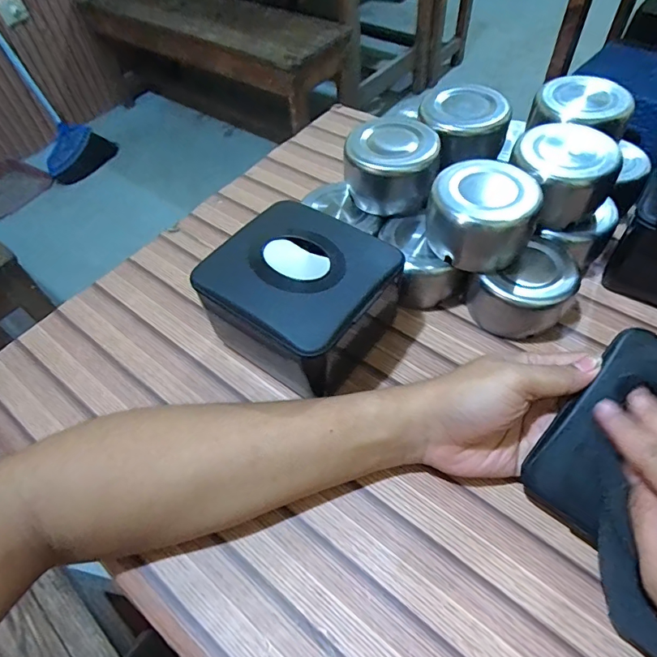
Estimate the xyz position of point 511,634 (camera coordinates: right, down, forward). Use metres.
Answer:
(0.107, 0.179, 0.264)

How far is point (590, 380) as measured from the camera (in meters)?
0.29

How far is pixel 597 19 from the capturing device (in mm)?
1498

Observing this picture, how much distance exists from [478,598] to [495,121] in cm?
37.8

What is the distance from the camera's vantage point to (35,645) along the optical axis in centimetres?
53.0

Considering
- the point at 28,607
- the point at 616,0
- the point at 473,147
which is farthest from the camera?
the point at 616,0

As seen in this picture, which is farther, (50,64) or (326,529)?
(50,64)

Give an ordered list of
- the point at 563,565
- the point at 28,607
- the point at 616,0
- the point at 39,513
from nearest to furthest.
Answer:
the point at 39,513 → the point at 563,565 → the point at 28,607 → the point at 616,0

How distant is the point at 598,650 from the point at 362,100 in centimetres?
186.0

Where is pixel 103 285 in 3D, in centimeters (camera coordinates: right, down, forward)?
(-22.4, -4.3, 45.0)

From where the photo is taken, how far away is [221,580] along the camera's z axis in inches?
11.56

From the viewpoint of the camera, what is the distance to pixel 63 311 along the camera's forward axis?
1.420ft

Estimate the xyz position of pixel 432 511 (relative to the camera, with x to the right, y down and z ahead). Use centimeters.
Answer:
(7.1, 12.4, 30.7)

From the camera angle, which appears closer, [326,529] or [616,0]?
[326,529]

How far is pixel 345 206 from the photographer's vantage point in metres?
0.42

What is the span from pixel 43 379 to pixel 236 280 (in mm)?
210

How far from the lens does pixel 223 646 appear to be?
0.27 meters

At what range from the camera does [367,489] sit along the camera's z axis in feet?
1.05

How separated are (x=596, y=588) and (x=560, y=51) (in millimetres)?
1386

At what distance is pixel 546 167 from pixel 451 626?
342 millimetres

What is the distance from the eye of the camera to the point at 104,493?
0.851ft

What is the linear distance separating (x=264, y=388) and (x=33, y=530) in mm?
176

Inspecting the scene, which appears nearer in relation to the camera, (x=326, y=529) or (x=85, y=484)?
(x=85, y=484)
